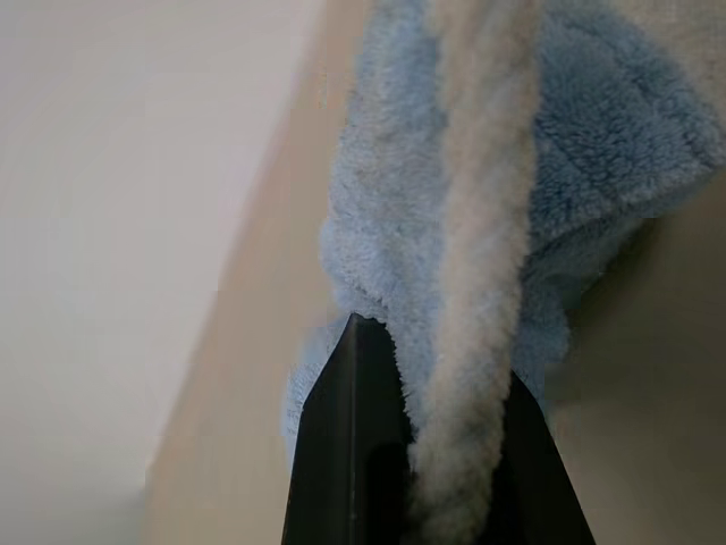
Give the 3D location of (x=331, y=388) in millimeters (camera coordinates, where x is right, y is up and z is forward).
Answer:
(-4, -17, 67)

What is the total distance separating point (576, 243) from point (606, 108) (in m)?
0.023

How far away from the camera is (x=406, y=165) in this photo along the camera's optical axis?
0.225 ft

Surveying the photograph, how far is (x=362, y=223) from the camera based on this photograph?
82 millimetres

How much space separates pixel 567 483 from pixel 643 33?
0.251ft

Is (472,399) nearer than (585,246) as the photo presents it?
Yes

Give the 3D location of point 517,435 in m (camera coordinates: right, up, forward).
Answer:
(0.022, -0.023, 0.062)

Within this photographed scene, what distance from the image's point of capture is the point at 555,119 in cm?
7.3

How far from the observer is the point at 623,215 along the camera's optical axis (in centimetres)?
7.7

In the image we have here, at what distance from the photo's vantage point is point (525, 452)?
2.38 inches

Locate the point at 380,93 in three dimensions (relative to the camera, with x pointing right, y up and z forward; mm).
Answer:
(4, 30, 74)

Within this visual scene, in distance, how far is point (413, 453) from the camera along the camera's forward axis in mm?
59

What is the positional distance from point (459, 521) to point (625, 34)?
0.274 ft

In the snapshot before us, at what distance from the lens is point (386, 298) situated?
0.074 m

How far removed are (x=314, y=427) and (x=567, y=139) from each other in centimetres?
6.1

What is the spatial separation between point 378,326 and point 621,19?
0.228ft

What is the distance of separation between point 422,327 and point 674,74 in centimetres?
6.2

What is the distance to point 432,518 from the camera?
0.056 metres

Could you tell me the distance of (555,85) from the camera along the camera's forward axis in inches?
2.88
